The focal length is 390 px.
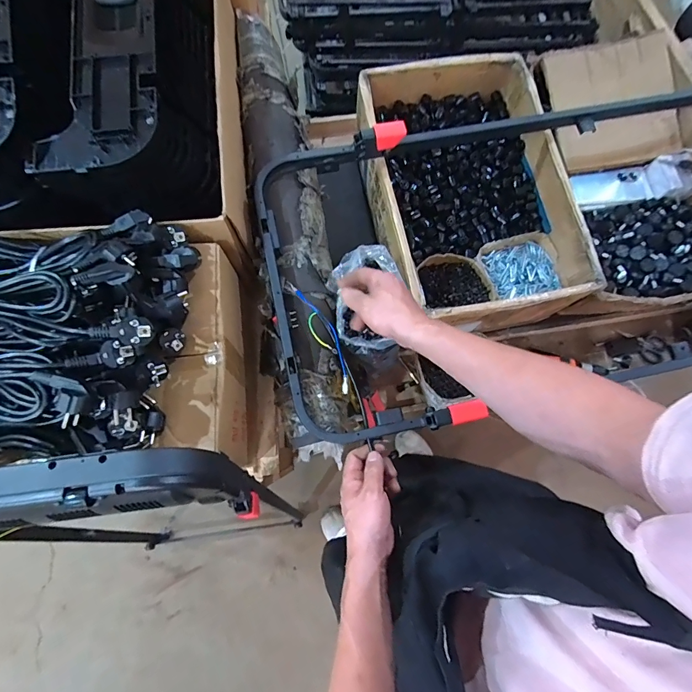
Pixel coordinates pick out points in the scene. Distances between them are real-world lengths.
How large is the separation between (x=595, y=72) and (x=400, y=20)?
91.0 cm

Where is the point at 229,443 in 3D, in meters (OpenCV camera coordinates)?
(-0.171, 0.143, 0.569)

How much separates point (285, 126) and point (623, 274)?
2.308ft

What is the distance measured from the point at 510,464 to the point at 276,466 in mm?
784

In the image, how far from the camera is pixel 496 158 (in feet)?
2.742

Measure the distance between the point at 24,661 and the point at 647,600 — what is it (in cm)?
179.1

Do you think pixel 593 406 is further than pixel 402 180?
No

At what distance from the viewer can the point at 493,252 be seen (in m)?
0.813

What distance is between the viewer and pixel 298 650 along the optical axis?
1.302 meters

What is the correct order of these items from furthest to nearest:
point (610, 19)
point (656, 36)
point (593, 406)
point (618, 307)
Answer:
point (610, 19), point (656, 36), point (618, 307), point (593, 406)

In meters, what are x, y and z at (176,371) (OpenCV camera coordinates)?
(-0.244, 0.037, 0.559)

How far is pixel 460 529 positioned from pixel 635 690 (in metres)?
0.207

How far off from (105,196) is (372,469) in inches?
21.08

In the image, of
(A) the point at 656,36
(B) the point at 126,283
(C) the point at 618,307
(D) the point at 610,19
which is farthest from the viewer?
(D) the point at 610,19

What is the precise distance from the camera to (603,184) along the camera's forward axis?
0.861 m

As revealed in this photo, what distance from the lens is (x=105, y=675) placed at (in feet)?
4.170

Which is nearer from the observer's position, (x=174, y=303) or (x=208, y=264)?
(x=174, y=303)

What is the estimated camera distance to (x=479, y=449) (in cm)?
125.2

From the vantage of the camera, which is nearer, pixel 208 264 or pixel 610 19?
pixel 208 264

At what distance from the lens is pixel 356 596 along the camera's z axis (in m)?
0.450

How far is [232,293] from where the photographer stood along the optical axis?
25.36 inches

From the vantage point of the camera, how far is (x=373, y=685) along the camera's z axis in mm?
396

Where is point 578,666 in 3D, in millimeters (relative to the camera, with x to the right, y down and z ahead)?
(142, 196, 237)
